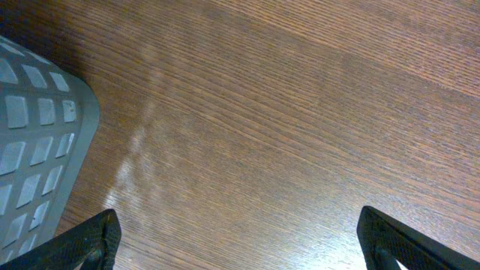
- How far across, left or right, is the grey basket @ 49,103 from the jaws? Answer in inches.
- Roughly 5.5 inches left for the grey basket @ 49,103.
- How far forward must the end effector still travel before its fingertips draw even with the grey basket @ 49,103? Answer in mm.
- 98 millimetres along the approach axis.
